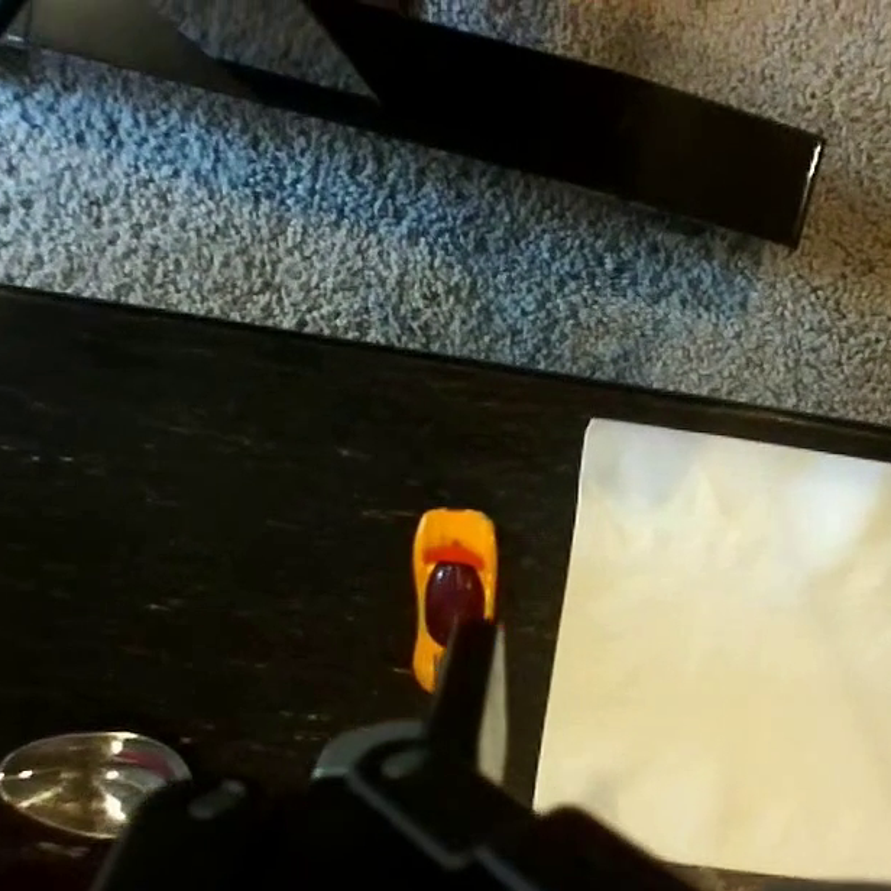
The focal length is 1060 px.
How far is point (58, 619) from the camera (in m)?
0.402
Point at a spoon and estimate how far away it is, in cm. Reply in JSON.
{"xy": [93, 783], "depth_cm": 39.4}
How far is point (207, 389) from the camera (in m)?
0.391
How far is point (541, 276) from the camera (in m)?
0.808
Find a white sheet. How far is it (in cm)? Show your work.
Position in the image: (789, 638)
Edges: (742, 871), (808, 451)
Size in pixels = sqrt((808 - 742)^2 + (871 - 451)^2) = 425 px
True size: about 16.6 cm
Depth = focal length * true size / size in pixels = 1060 * 16.6 / 425 = 41.4 cm
